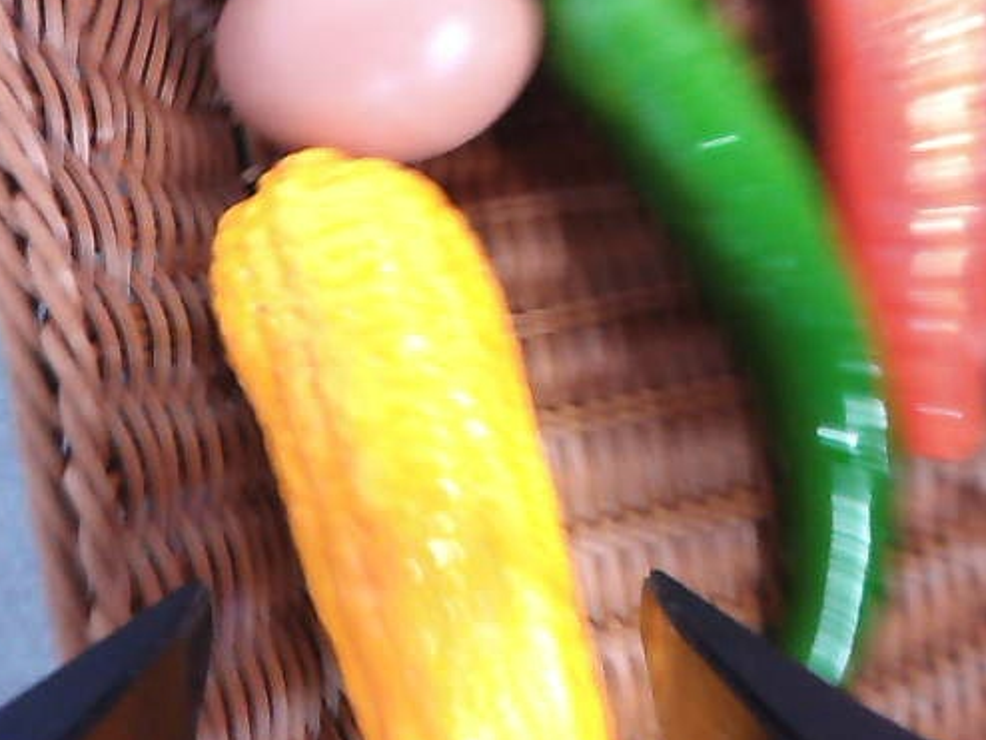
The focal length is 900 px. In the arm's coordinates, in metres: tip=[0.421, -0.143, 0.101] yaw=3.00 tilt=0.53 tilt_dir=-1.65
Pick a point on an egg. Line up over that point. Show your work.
Egg: pixel (378, 34)
Going straight down, the gripper lands at: (441, 593)
Offset right in the image ≈ -0.010 m
Offset up in the image ≈ 0.096 m
Image right, in the arm's axes = (cos(yaw), sin(yaw)) = (cos(3.00), sin(3.00)) = (-0.990, 0.141)
Image up, in the arm's axes = (-sin(yaw), cos(yaw)) = (-0.141, -0.990)
Move = offset right * image right + offset up * image up = -0.010 * (-0.990, 0.141) + 0.096 * (-0.141, -0.990) = (-0.004, -0.096) m
Target = tip + move = (0.421, -0.143) + (-0.004, -0.096) = (0.417, -0.239) m
Distance to move = sqrt((-0.004)^2 + (-0.096)^2) = 0.096 m
Lined up to begin with (within 0.02 m)? 0.096 >= 0.02, so no
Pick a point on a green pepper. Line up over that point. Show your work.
Green pepper: pixel (735, 244)
Going straight down, the gripper lands at: (441, 593)
Offset right in the image ≈ 0.055 m
Offset up in the image ≈ 0.061 m
Image right, in the arm's axes = (cos(yaw), sin(yaw)) = (cos(3.00), sin(3.00)) = (-0.990, 0.141)
Image up, in the arm's axes = (-sin(yaw), cos(yaw)) = (-0.141, -0.990)
Move = offset right * image right + offset up * image up = 0.055 * (-0.990, 0.141) + 0.061 * (-0.141, -0.990) = (-0.063, -0.053) m
Target = tip + move = (0.421, -0.143) + (-0.063, -0.053) = (0.358, -0.196) m
Distance to move = sqrt((-0.063)^2 + (-0.053)^2) = 0.082 m
Lined up to begin with (within 0.02 m)? 0.082 >= 0.02, so no
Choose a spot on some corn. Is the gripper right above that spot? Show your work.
Corn: pixel (416, 705)
Going straight down, the gripper lands at: (441, 593)
Offset right in the image ≈ -0.004 m
Offset up in the image ≈ -0.017 m
Image right, in the arm's axes = (cos(yaw), sin(yaw)) = (cos(3.00), sin(3.00)) = (-0.990, 0.141)
Image up, in the arm's axes = (-sin(yaw), cos(yaw)) = (-0.141, -0.990)
Move = offset right * image right + offset up * image up = -0.004 * (-0.990, 0.141) + (-0.017) * (-0.141, -0.990) = (0.006, 0.016) m
Target = tip + move = (0.421, -0.143) + (0.006, 0.016) = (0.427, -0.127) m
Distance to move = sqrt(0.006^2 + 0.016^2) = 0.017 m
Lined up (within 0.02 m)? 0.017 < 0.02, so yes
